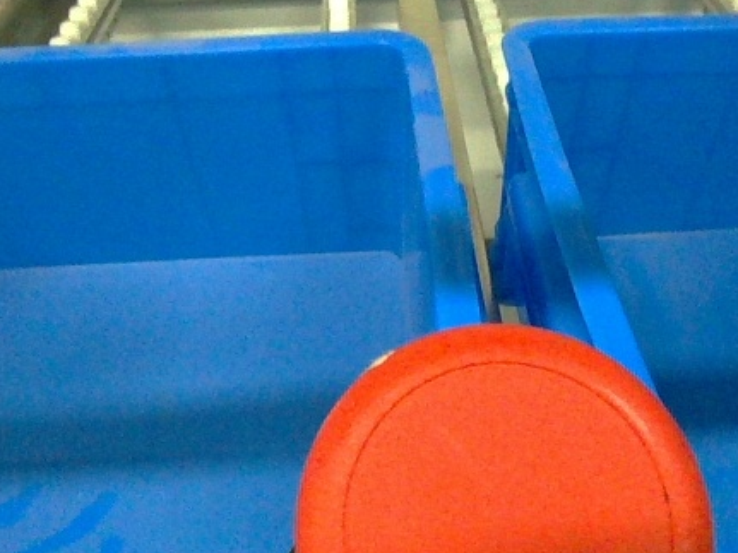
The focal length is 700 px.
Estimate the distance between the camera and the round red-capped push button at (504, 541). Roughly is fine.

6 centimeters.

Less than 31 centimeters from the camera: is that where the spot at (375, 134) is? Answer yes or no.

No.

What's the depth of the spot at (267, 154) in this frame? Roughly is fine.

42 centimeters.

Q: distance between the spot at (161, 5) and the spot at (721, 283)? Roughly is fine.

84 centimeters.

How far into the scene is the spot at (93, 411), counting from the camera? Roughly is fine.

41 centimeters.

